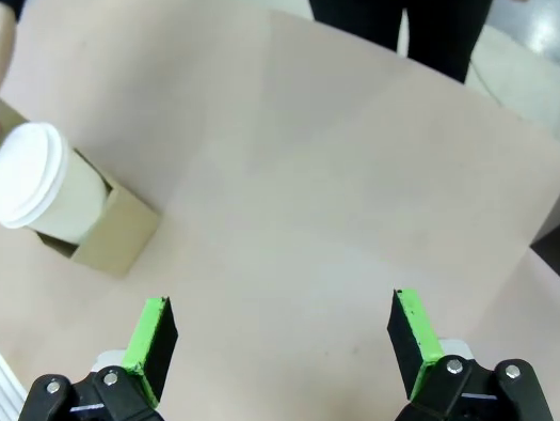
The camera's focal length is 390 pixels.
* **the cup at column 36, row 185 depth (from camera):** 26 centimeters
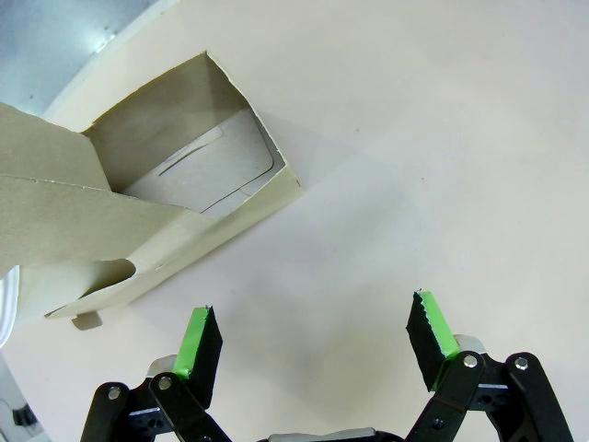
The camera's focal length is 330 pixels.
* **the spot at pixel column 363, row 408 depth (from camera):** 23 centimeters
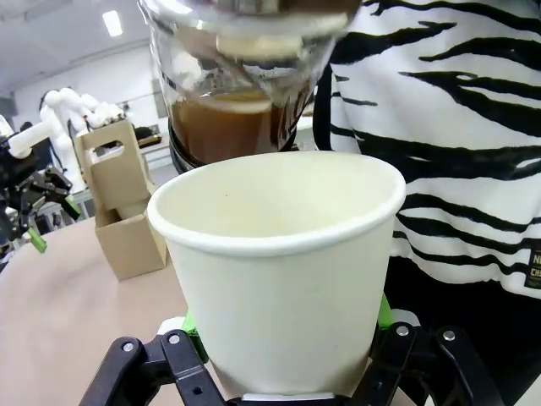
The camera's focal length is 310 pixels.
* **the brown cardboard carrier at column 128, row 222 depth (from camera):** 40 centimeters
